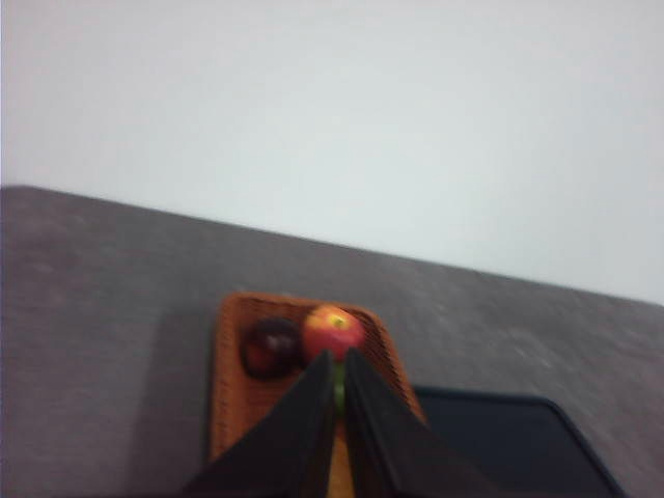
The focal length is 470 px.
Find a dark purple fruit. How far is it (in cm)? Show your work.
Position in the image: (271, 348)
Edges: (270, 317), (270, 378)
Apparent size = 378 - 317 = 61 px
True size ≈ 6.2 cm
Depth = focal length × true size / apparent size = 470 × 6.2 / 61 = 47.8 cm
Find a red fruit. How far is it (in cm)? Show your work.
Position in the image: (333, 329)
Edges: (303, 333), (364, 333)
Apparent size = 364 - 303 = 61 px
True size ≈ 6.7 cm
Depth = focal length × true size / apparent size = 470 × 6.7 / 61 = 51.6 cm
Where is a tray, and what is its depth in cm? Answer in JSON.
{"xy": [243, 399], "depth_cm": 46.6}
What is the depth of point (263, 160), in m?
0.77
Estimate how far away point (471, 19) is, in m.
0.71
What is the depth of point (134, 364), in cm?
48.1
